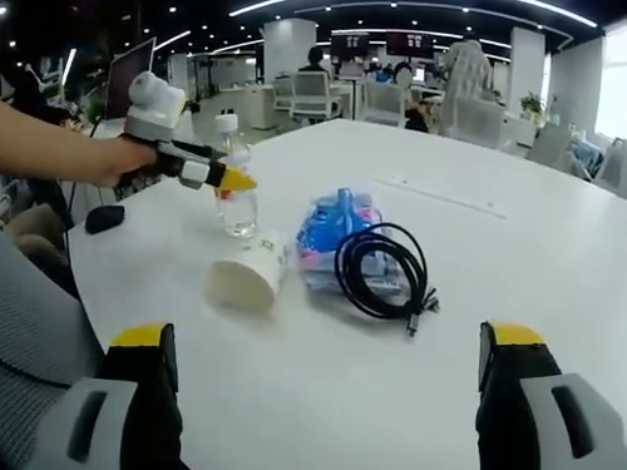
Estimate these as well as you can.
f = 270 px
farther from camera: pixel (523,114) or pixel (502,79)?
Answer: Pixel (502,79).
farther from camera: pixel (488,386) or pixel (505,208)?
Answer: Pixel (505,208).
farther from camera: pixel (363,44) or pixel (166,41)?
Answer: Pixel (166,41).
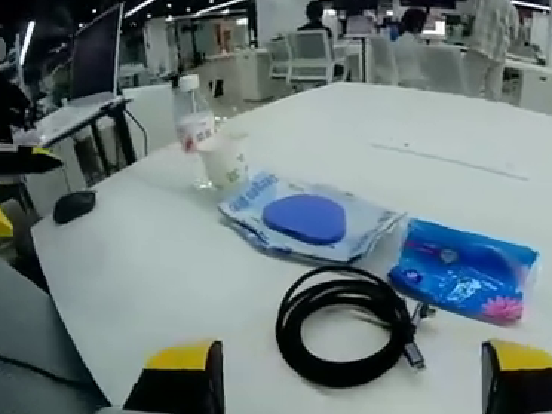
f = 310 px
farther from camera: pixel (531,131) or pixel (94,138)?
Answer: Pixel (94,138).
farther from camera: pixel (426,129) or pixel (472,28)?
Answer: Pixel (472,28).
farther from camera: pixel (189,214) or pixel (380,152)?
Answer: Pixel (380,152).
